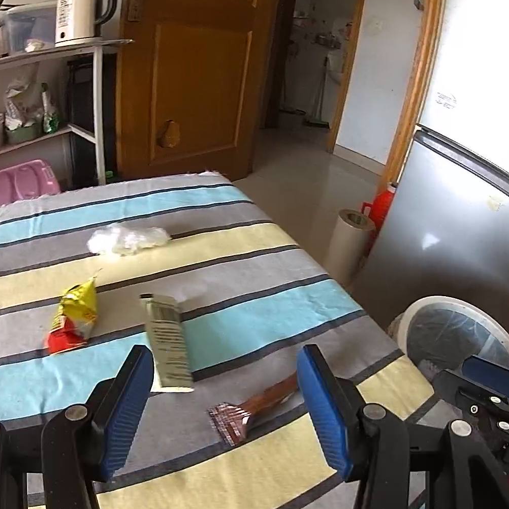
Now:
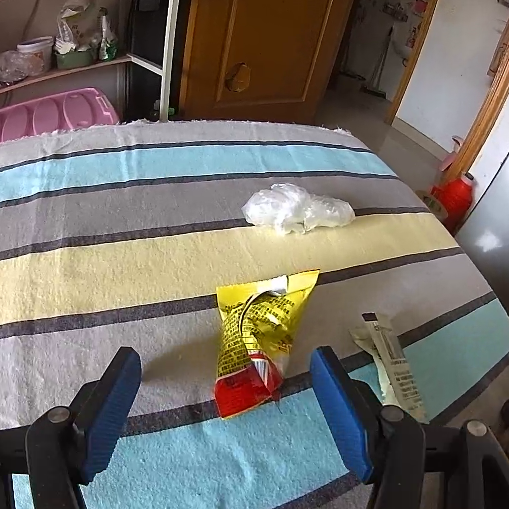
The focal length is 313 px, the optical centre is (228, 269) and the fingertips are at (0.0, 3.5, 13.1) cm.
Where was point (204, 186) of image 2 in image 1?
[77, 234]
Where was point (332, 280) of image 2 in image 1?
[141, 281]
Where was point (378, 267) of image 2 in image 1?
[185, 269]
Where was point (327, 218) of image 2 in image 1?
[143, 241]
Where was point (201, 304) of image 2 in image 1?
[56, 300]
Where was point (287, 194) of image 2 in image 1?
[112, 230]
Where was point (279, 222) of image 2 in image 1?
[110, 249]
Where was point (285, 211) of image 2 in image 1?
[111, 241]
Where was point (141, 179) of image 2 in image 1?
[40, 234]
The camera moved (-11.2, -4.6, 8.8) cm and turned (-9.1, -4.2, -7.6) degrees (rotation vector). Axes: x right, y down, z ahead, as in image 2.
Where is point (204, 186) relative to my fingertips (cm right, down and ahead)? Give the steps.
Same point in image 1: (77, 234)
Lens distortion: too large to triangulate
Estimated depth: about 21.2 cm
Right of the camera: about -1.6 cm
Down from the camera: about -5.8 cm
Offset = (right, down, depth) - fingertips = (-1.6, -5.8, 21.2) - (0.0, 3.5, 13.1) = (-1.6, -9.3, 8.1) cm
Between the fingers? no
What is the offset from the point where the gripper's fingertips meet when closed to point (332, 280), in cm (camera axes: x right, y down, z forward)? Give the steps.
Same point in image 1: (141, 281)
Lens distortion: small
Corrected for the turn = (141, 281) rotated by (9.1, 4.2, 7.6) degrees = (167, 221)
Parallax in x = 167 - 332 = -165 px
Pixels from centre = 167 - 228 = -61 px
Depth = (focal length * move right - pixels from centre * move ahead) / parallax = (313 * (-11.2) - (-61) * 8.8) / (-165) = (-3505.6 - (-536.8)) / (-165) = -2968.8 / (-165) = 18.0 cm
Right of the camera: about 6.2 cm
Down from the camera: about 0.6 cm
Offset = (right, down, depth) - fingertips = (6.2, 0.6, 18.0) - (0.0, 3.5, 13.1) = (6.2, -2.9, 4.9) cm
Between the fingers? no
